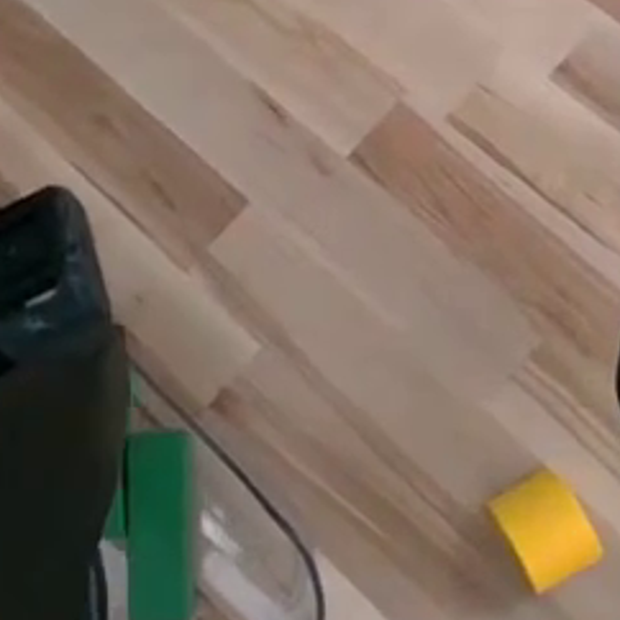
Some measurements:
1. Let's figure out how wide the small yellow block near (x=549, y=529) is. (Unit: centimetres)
Around 3.3 centimetres
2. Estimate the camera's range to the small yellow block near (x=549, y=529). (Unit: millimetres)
Around 314 millimetres
